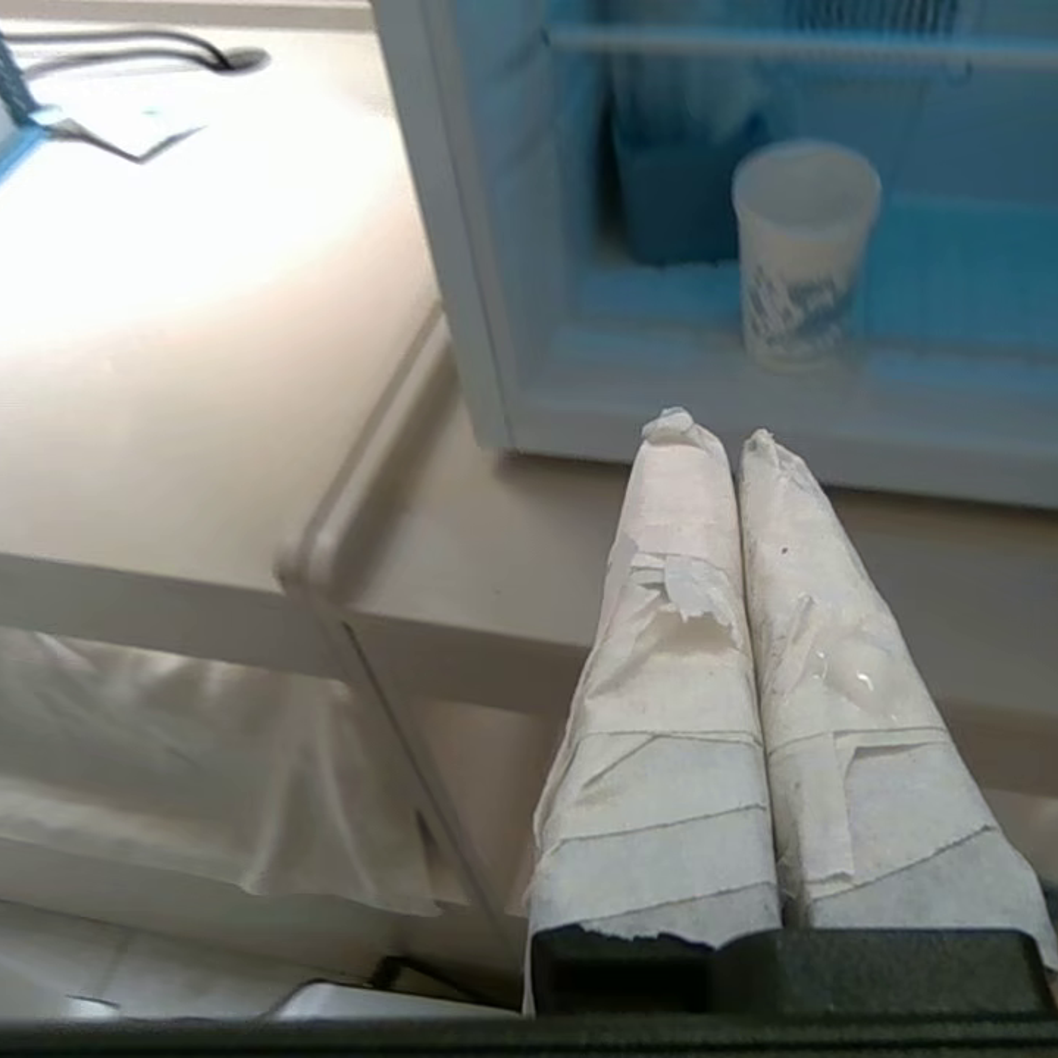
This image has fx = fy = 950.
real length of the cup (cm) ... 11.0
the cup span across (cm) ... 6.0
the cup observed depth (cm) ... 44.1
